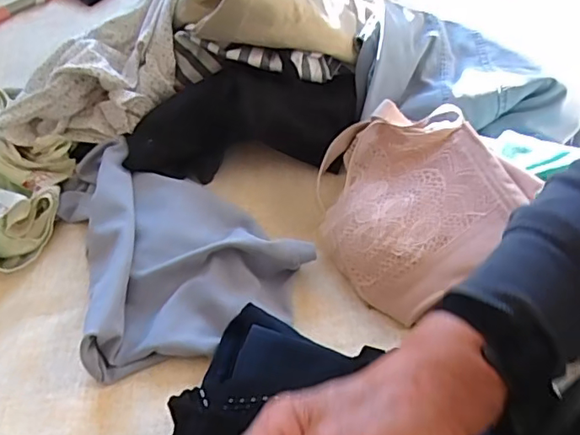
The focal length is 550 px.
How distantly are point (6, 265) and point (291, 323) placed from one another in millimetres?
329

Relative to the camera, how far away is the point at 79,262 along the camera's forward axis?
60.1 centimetres

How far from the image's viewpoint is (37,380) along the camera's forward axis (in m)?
0.517

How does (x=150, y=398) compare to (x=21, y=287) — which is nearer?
(x=150, y=398)

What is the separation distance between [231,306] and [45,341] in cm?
18.9

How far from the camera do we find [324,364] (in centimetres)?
49.8

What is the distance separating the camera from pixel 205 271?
0.549 metres

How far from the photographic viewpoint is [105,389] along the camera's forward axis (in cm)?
50.5

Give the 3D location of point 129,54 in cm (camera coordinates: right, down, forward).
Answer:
(-20.5, -20.8, 68.9)

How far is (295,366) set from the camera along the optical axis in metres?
0.487

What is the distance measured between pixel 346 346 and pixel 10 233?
1.297 feet

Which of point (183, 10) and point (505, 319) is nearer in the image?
point (505, 319)

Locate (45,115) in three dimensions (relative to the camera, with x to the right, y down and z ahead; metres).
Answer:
(-0.305, -0.128, 0.670)

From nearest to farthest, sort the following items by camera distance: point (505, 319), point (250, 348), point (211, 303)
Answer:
point (505, 319)
point (250, 348)
point (211, 303)

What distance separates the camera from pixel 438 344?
0.958ft

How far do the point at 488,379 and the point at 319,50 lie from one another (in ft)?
1.535

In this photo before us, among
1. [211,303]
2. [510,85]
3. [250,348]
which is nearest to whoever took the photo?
[250,348]

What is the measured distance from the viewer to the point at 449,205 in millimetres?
538

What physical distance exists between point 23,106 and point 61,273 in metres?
0.214

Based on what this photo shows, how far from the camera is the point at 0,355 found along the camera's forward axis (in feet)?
1.767

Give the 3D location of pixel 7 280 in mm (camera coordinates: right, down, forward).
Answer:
(-312, 69, 595)

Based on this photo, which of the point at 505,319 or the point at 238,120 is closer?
the point at 505,319

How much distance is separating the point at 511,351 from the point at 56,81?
0.575 metres
